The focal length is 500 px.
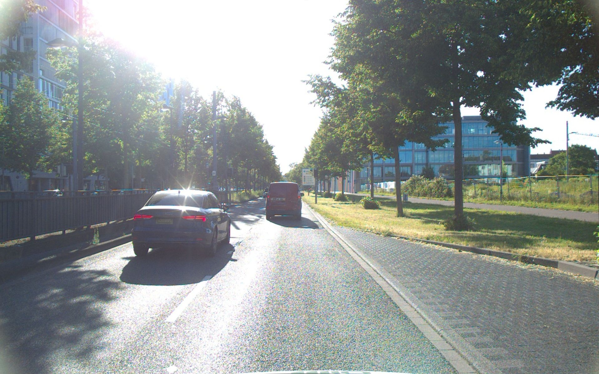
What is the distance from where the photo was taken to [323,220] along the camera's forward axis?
25108mm

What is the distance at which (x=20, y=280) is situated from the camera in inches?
319

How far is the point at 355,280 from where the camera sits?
335 inches

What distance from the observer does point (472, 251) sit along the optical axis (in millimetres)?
11200

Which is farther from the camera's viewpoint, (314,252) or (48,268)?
(314,252)

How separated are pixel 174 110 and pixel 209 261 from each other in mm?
18063

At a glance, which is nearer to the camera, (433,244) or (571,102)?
(571,102)

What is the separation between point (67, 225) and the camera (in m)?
11.6

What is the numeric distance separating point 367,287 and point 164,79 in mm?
13069

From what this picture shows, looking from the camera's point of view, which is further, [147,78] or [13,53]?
[147,78]

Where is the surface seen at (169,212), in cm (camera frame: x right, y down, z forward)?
(-259, 53, 967)

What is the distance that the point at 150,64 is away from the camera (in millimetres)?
17821

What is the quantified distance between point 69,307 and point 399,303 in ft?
14.3

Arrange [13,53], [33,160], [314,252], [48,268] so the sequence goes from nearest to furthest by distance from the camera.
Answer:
[13,53] < [48,268] < [314,252] < [33,160]

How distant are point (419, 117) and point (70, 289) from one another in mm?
13482

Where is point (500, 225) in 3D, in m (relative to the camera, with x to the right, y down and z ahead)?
(7.45, 1.49, 19.15)

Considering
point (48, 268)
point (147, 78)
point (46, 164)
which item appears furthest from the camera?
point (46, 164)

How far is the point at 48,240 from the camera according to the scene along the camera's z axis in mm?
10674

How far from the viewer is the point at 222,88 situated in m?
47.9

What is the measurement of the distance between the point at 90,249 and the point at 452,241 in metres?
8.59

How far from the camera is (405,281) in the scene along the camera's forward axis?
26.9 feet

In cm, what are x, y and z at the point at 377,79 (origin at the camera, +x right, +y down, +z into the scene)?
(253, -346, 1743)

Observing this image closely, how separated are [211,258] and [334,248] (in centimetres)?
395
